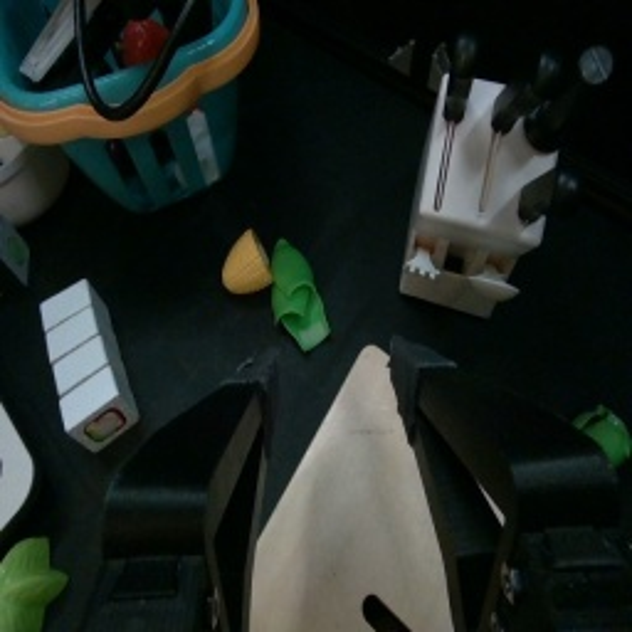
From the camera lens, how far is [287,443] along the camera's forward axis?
28.3cm

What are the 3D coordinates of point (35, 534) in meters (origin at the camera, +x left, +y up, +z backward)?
(0.195, -0.114, -0.265)

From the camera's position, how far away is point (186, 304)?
0.331 meters

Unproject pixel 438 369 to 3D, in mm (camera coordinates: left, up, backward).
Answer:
(-36, -12, -116)

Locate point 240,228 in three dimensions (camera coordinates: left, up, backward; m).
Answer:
(0.072, 0.060, -0.360)

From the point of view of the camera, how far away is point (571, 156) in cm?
35.7

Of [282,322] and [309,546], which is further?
[282,322]

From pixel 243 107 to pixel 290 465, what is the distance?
0.298m

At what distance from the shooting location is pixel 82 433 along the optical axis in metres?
0.262

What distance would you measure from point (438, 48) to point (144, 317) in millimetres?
337

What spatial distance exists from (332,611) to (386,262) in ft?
0.754

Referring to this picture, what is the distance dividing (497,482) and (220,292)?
11.13 inches

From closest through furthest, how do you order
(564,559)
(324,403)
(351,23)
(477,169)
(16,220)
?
1. (564,559)
2. (477,169)
3. (324,403)
4. (16,220)
5. (351,23)

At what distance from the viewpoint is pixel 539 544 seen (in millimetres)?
72

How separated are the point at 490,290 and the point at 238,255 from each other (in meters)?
0.190

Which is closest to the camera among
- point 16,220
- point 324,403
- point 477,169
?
point 477,169

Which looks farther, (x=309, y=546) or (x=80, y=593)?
(x=80, y=593)

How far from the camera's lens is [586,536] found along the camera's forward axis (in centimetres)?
7.2

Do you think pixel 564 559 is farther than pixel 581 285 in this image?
No

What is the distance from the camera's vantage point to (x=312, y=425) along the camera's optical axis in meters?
0.287

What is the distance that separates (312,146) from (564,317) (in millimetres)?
257

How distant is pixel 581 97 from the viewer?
6.76 inches

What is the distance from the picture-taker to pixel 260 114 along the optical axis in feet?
1.374
